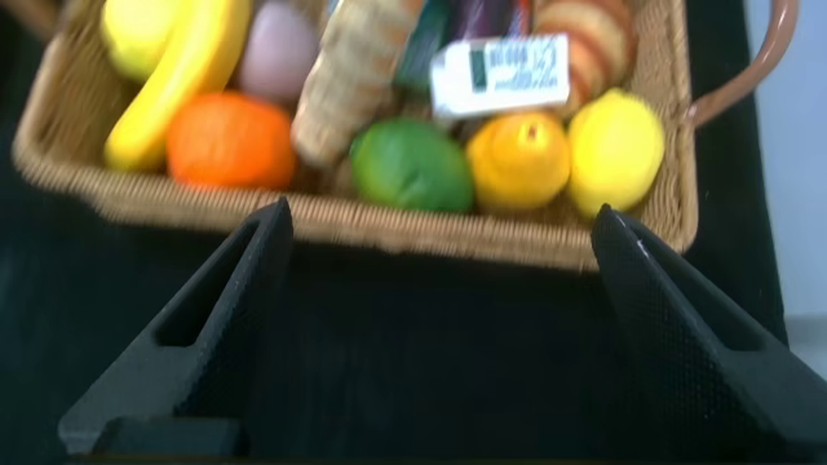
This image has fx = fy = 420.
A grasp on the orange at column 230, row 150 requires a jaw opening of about 69 mm.
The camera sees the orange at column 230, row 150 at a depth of 237 mm.
